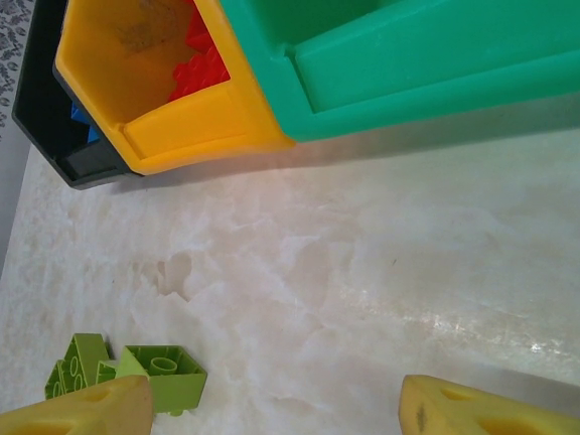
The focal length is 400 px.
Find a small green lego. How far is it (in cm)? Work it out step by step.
Pixel: (176, 378)
Edges: (131, 346), (197, 405)
Span in the image = √((197 - 131)² + (405 - 346)²) = 89 px
True span ≈ 4.4 cm
Distance = focal length · true span / span in the image = 400 · 4.4 / 89 = 19.8 cm
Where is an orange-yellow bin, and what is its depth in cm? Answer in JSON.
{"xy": [123, 47], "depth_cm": 20.5}
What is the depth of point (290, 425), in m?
0.153
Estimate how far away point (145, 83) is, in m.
0.213
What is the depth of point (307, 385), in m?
0.150
